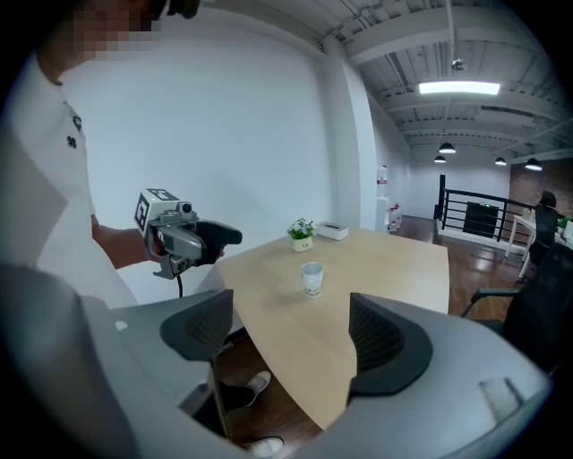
Distance of the point at (x=336, y=176) from the lens (inches)? Round it. 53 inches.
Give the 3D distance separating the point at (x=278, y=307) and the point at (x=282, y=325). (Unit: inches) Round it. 3 inches.
Answer this for the image: the point at (x=318, y=295) closer to the camera than the point at (x=378, y=119)? Yes.
Any idea how far the point at (x=176, y=215) is from the point at (x=359, y=189) (inches)? Round it. 56 inches.
If I drew a straight line from the point at (x=378, y=119) to the point at (x=318, y=295), how long would it be (inches)? Round it. 145 inches.
Where along the depth axis is the point at (x=176, y=215), counting from the camera (inches)? Round it. 7 inches.
Distance to the point at (x=359, y=189) exceeds distance to the point at (x=282, y=325) by how much (inches)? Round it. 34 inches.
how far away is the point at (x=278, y=307) from the camera in this shot
(Unit: inches) Round it. 17 inches.
